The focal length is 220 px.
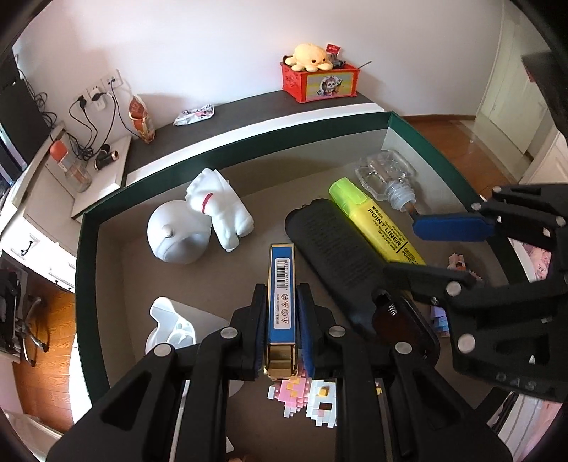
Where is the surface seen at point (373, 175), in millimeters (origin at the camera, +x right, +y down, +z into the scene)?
(78, -48, 164)

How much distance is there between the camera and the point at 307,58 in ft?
2.288

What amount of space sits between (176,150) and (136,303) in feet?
2.511

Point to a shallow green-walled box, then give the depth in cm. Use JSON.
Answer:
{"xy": [107, 213], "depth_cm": 12.9}

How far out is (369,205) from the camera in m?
0.153

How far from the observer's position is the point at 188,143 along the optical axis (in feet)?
2.473

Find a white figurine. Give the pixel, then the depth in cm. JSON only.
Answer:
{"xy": [213, 210], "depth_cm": 11.9}

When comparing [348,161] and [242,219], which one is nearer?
[242,219]

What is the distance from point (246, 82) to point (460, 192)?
106.9cm

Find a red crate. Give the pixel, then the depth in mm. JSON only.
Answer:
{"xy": [320, 82], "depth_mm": 794}

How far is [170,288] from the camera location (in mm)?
144

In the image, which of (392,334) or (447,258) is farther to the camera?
(447,258)

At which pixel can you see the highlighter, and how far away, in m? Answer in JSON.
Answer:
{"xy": [373, 220], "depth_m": 0.148}

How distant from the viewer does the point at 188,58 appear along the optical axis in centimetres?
66.0

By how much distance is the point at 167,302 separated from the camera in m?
0.088

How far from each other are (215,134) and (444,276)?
862 millimetres

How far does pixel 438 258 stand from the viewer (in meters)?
0.143

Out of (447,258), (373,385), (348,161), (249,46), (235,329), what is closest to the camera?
(373,385)

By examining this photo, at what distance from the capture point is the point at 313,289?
139 mm

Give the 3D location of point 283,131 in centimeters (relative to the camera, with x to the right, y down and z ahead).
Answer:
(0.3, -7.4, 14.6)

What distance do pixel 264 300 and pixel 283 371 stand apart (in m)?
0.036
